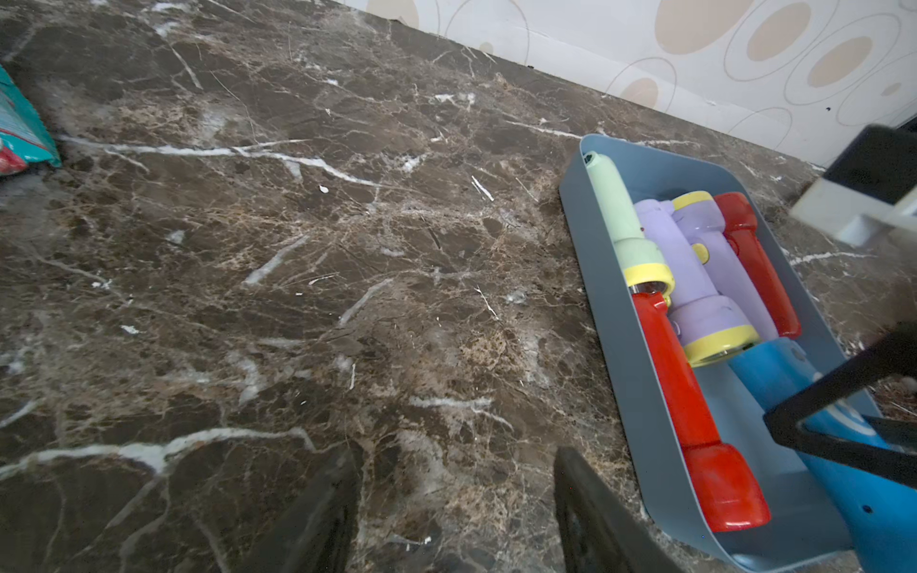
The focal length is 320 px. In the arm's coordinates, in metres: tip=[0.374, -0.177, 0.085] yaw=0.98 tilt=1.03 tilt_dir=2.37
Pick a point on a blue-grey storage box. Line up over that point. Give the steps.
Blue-grey storage box: pixel (734, 411)
Where the gripper would land: (409, 476)
Error right in the image ≈ 0.233 m
Error up in the image ≈ 0.040 m
Image right, in the arm's axes = (cos(yaw), sin(yaw)) = (cos(0.98), sin(0.98)) = (0.557, 0.830)
Image up, in the arm's axes = (-sin(yaw), cos(yaw)) = (-0.830, 0.557)
Move = error right × image right + error up × image up = 0.233 × (0.557, 0.830) + 0.040 × (-0.830, 0.557) = (0.097, 0.216) m
New position = tip + move = (0.374, -0.177) + (0.097, 0.216) = (0.471, 0.039) m
Length of the move = √(0.097² + 0.216²) = 0.237 m
Lined up to begin with (within 0.02 m)? 0.237 ≥ 0.02, so no
